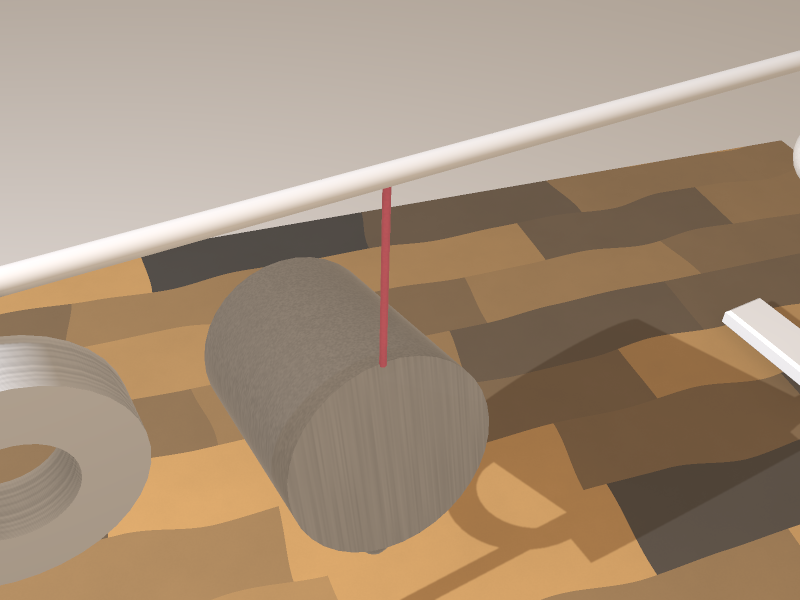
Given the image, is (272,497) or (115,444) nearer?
(115,444)

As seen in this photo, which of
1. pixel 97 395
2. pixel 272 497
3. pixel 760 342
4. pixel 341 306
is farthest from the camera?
pixel 760 342

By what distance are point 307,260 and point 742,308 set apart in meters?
0.320

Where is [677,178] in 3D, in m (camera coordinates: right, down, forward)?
(0.219, -0.096, 0.685)

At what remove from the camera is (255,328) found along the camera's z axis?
0.323 metres

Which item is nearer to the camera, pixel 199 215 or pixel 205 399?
pixel 199 215

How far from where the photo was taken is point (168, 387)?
499 mm

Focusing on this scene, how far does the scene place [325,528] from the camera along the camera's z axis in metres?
0.297

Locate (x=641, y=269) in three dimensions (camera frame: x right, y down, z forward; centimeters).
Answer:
(16.6, -2.1, 59.5)

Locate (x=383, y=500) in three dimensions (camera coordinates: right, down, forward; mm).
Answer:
(-6, 70, 305)

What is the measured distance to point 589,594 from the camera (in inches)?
16.03

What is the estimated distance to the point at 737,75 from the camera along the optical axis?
0.280 meters

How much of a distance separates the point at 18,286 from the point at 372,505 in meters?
0.152

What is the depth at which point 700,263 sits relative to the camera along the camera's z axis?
1.976 ft

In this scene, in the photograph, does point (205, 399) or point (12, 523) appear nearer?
point (12, 523)

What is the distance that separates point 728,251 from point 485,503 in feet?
0.947

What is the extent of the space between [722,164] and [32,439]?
625 millimetres

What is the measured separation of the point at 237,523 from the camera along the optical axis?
1.415ft

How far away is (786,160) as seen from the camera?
27.97 inches

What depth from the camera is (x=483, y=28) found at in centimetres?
286.3

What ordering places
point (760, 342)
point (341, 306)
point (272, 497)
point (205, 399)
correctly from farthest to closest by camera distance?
1. point (760, 342)
2. point (205, 399)
3. point (272, 497)
4. point (341, 306)

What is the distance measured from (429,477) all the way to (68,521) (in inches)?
5.10
